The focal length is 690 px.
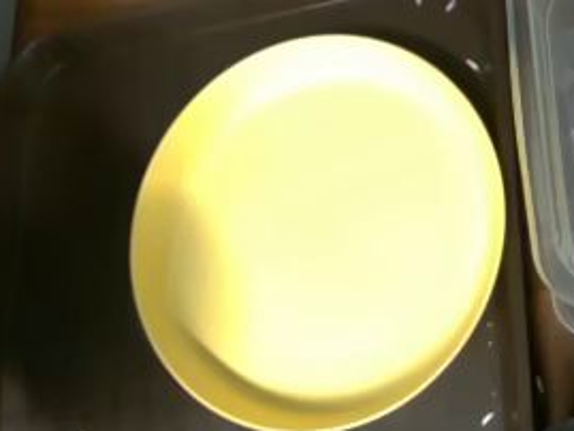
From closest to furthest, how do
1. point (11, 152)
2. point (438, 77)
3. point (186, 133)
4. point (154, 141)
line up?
1. point (438, 77)
2. point (186, 133)
3. point (154, 141)
4. point (11, 152)

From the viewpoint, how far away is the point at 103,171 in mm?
407

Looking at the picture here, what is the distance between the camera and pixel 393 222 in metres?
0.319

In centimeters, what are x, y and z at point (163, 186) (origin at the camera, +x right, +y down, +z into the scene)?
(-5.9, -1.4, 36.6)

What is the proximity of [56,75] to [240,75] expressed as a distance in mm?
134

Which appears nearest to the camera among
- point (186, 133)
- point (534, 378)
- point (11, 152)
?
point (534, 378)

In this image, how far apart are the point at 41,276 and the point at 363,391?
199 millimetres

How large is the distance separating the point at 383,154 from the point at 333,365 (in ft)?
0.332

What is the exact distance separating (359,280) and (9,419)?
20.8cm

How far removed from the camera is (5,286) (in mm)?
419

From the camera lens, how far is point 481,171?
297 millimetres

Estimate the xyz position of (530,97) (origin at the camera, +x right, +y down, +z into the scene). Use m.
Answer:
(0.078, -0.038, 0.214)

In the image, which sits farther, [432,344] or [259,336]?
[259,336]

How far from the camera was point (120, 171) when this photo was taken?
15.80 inches

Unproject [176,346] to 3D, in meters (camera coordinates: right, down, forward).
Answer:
(-0.050, 0.063, 0.344)

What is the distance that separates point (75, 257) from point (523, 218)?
24.2cm

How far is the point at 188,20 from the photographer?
15.83 inches

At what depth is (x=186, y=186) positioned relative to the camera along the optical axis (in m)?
0.368

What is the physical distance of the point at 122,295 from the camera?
38.2 centimetres

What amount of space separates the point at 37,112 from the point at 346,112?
0.643 feet

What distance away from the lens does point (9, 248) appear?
42.4cm

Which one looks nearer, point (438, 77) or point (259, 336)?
point (438, 77)

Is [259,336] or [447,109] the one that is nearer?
[447,109]
